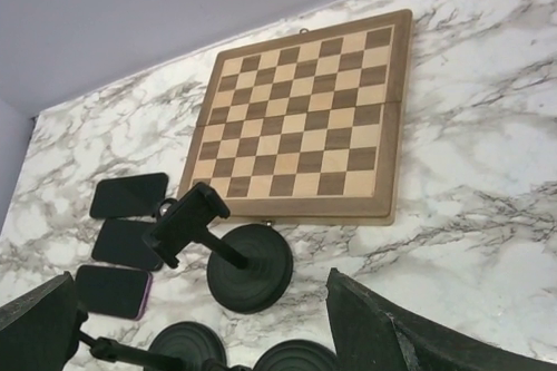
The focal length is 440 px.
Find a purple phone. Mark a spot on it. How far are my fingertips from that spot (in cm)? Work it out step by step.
Where the fingertips would meet: at (200, 286), depth ≈ 14.9 cm
Purple phone: at (111, 292), depth ≈ 63.3 cm
Forward = object depth - fingertip depth = 63.3 - 14.9 = 48.4 cm
Right of the fingertips ≈ -14.7 cm
Down from the fingertips ≈ 7.3 cm
Distance = √(forward² + right² + down²) = √(48.4² + (-14.7)² + 7.3²) = 51.1 cm
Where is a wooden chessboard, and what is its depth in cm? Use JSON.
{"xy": [295, 143], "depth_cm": 55.0}
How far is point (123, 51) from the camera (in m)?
0.801
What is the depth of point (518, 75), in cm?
46.7
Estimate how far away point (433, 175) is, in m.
0.471
